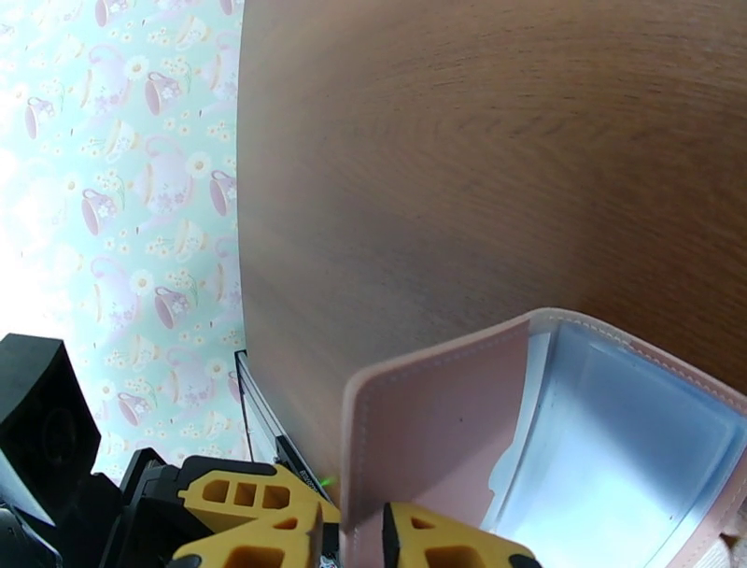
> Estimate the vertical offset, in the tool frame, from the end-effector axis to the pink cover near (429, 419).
Up by 22mm
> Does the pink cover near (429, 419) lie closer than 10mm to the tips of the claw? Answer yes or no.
No
